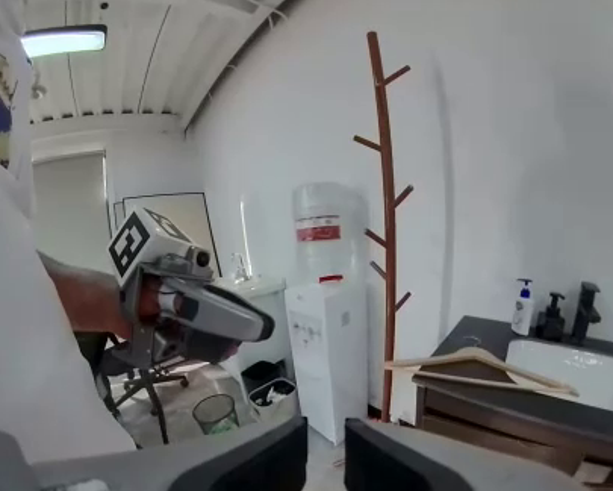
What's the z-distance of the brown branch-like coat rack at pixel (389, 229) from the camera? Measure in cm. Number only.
64.7

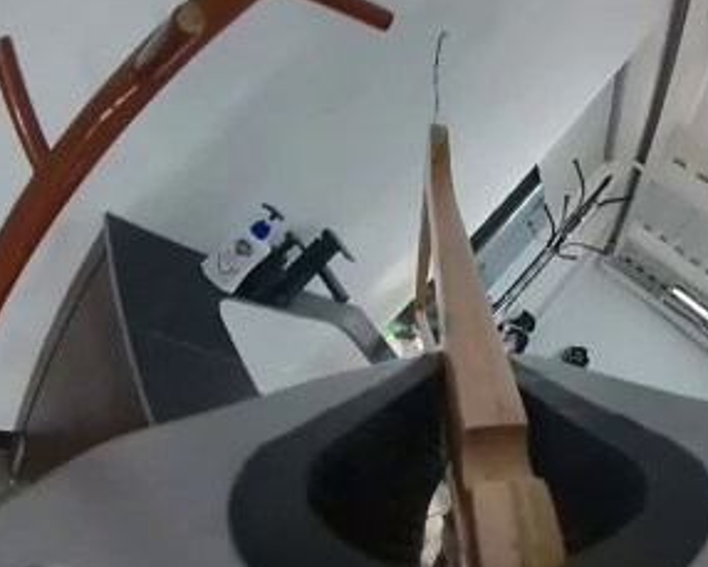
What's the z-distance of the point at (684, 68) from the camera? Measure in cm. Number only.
126.6

